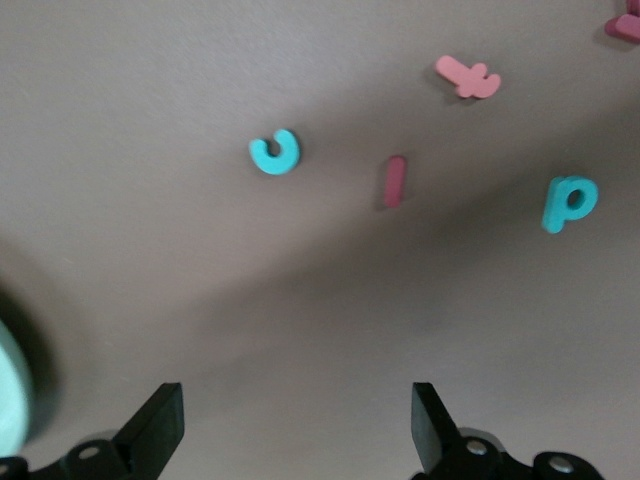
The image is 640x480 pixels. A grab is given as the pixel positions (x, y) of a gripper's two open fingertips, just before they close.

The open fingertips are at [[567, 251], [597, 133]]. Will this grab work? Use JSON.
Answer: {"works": true}

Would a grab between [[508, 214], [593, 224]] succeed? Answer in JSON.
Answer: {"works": false, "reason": "slips"}

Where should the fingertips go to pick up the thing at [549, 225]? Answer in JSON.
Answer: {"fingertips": [[528, 203], [608, 202]]}

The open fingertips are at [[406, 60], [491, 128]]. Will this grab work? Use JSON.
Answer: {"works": false, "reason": "slips"}

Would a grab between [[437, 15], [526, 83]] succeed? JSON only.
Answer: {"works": false, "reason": "slips"}

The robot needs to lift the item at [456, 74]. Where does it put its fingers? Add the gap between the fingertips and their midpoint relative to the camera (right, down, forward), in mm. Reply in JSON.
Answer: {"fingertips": [[452, 131], [479, 23]], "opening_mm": 52, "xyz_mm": [73, -85, 198]}

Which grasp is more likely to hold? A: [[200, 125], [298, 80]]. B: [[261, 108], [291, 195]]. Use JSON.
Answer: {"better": "B", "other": "misses"}

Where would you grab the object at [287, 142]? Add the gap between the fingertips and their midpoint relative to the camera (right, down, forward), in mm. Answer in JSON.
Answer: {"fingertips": [[241, 124], [309, 178]], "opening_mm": 46, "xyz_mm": [-26, -51, 212]}

